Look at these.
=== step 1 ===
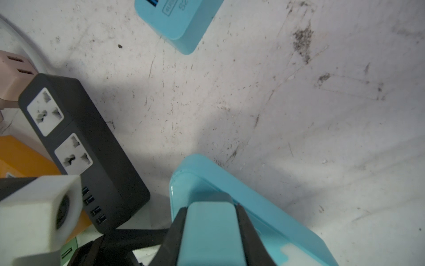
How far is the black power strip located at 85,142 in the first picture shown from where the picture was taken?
Roughly 143 millimetres.
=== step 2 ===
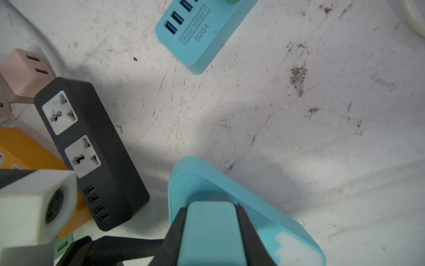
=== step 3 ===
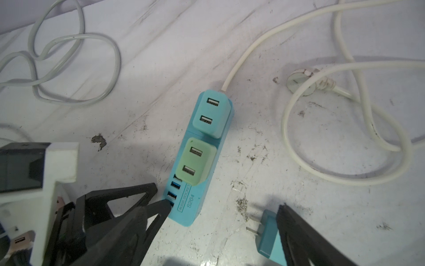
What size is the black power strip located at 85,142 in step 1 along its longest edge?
It's about 156 millimetres long.
